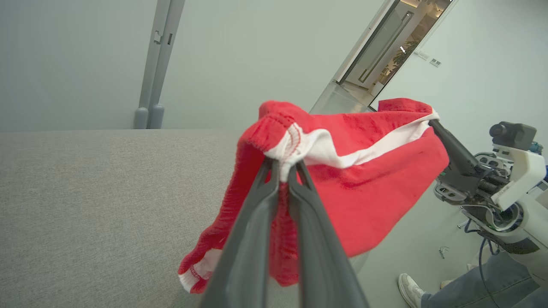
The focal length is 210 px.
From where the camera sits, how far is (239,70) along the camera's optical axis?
836 mm

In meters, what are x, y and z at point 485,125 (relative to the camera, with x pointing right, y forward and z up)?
(2.612, 2.453, 0.296)

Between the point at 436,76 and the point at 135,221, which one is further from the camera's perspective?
the point at 436,76

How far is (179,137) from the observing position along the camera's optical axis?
1.597 feet

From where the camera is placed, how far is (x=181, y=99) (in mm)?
776

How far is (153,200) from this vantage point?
336mm

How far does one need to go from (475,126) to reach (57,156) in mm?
3646

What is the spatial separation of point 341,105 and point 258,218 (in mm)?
3404

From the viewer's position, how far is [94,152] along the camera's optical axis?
352 mm

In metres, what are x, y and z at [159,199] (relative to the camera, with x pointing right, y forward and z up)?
(-0.187, 0.342, -0.084)

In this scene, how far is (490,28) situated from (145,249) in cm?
392.5

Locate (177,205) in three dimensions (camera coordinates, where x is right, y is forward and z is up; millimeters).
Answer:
(-160, 349, -96)

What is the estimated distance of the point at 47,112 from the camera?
53.8 centimetres

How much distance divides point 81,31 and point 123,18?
9.8 centimetres

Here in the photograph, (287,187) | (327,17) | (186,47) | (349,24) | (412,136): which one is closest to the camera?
(287,187)

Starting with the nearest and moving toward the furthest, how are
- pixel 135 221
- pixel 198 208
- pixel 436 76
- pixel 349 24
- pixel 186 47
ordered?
pixel 135 221, pixel 198 208, pixel 186 47, pixel 349 24, pixel 436 76

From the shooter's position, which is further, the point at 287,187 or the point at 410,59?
the point at 410,59

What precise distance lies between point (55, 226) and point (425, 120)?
0.462m

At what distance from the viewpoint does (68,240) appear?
243mm

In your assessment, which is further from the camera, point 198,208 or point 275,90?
point 275,90

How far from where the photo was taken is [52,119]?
0.556 meters

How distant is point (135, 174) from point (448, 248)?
1915 mm

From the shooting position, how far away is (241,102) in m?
0.968
